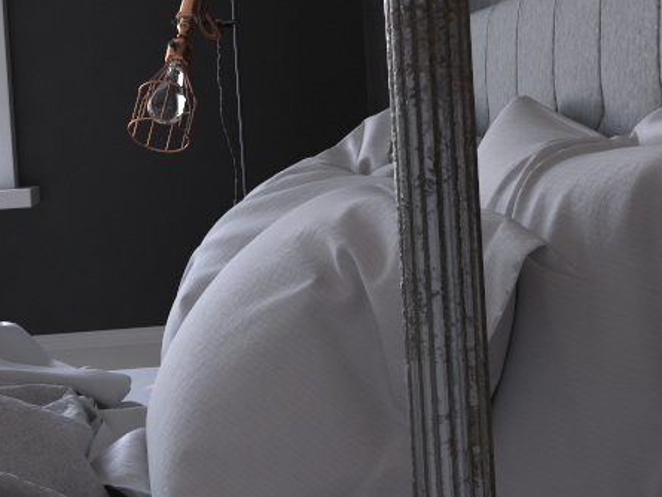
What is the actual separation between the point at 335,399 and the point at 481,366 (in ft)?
2.96

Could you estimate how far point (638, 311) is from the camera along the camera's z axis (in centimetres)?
137

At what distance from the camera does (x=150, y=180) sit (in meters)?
5.20

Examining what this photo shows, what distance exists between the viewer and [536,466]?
141 cm

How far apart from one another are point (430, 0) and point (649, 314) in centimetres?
93

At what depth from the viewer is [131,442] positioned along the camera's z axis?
1.85 metres

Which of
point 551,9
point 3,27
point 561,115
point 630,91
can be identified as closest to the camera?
point 630,91

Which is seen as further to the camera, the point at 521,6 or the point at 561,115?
the point at 521,6

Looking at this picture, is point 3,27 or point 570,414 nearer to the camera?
point 570,414

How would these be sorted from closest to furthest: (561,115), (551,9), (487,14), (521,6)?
(561,115)
(551,9)
(521,6)
(487,14)

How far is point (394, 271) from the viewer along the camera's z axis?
54.4 inches

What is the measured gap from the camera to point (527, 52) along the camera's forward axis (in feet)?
7.29

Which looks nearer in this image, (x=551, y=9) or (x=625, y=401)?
(x=625, y=401)

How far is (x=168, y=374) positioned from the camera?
1617mm

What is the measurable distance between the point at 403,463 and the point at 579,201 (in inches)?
13.5

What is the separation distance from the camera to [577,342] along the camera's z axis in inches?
55.4

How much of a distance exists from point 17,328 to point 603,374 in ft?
4.20

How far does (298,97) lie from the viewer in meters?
5.24

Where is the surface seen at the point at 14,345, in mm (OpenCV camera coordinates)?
(-552, 169, 2308)

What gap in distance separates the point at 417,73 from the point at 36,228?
15.8 ft

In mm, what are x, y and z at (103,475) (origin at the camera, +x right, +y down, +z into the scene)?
(-297, 295, 1737)

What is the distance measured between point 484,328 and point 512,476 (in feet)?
3.06

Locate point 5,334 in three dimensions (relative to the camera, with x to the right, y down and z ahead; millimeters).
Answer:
(-564, 147, 2292)
